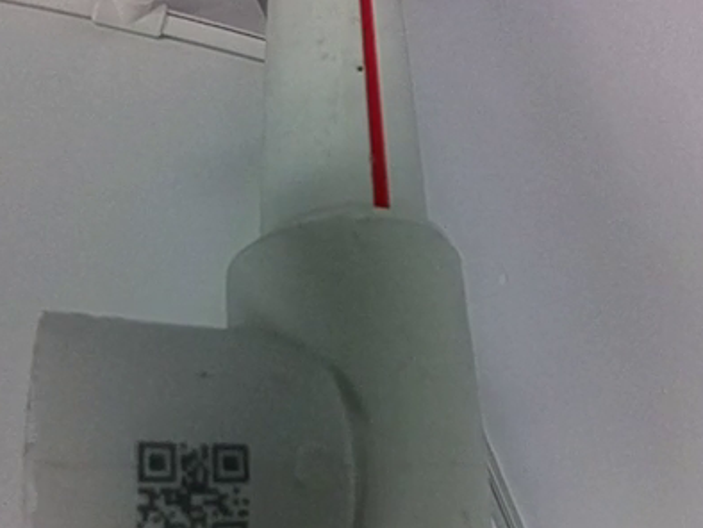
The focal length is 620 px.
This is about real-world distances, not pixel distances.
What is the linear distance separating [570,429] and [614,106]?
29.3 centimetres

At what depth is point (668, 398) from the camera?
447 mm

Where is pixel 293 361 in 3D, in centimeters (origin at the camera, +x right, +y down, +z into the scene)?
(-0.6, 1.1, 6.7)

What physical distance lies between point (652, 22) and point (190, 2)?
44.6 cm

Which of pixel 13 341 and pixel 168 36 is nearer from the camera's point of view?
pixel 13 341

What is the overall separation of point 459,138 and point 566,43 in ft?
0.469

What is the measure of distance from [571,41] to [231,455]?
47.4 cm

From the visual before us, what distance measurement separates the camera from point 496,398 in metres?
0.596

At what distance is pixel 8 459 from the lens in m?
0.361

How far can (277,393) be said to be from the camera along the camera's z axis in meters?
0.063

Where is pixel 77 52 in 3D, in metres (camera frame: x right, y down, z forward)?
(-0.247, -0.196, 0.502)

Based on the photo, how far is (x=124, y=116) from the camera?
50.5cm

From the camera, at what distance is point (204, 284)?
1.612ft

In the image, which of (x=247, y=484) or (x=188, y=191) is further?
(x=188, y=191)

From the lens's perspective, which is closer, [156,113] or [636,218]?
[636,218]

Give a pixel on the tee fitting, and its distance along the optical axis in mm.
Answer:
[352, 418], 68 mm

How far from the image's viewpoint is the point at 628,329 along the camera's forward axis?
1.527 ft

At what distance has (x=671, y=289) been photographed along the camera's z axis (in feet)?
1.408
